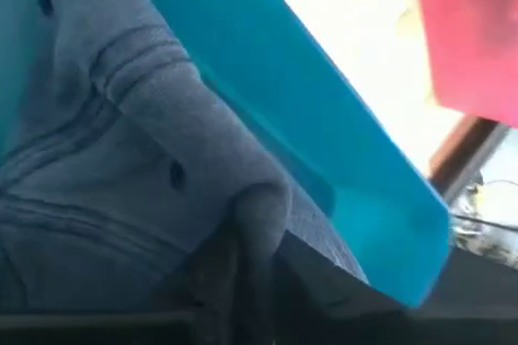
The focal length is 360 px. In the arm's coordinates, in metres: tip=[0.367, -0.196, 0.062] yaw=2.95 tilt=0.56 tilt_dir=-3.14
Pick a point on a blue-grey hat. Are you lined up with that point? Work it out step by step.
Blue-grey hat: at (255, 208)
Where the gripper would land: (174, 189)
Gap right in the image: about -0.009 m, after correcting for the viewing angle (in raw pixels, the point is right of the landing spot)
Gap up in the image: about 0.015 m, after correcting for the viewing angle (in raw pixels, the point is below the landing spot)
Image right, in the arm's axes = (cos(yaw), sin(yaw)) = (cos(2.95), sin(2.95)) = (-0.982, 0.190)
Image up, in the arm's axes = (-sin(yaw), cos(yaw)) = (-0.190, -0.982)
Move = gap right * image right + gap up * image up = -0.009 * (-0.982, 0.190) + 0.015 * (-0.190, -0.982) = (0.006, -0.016) m
Target = tip + move = (0.367, -0.196) + (0.006, -0.016) = (0.373, -0.212) m
Length of the move = sqrt(0.006^2 + (-0.016)^2) = 0.017 m
Lined up (within 0.02 m)? 0.017 < 0.02, so yes
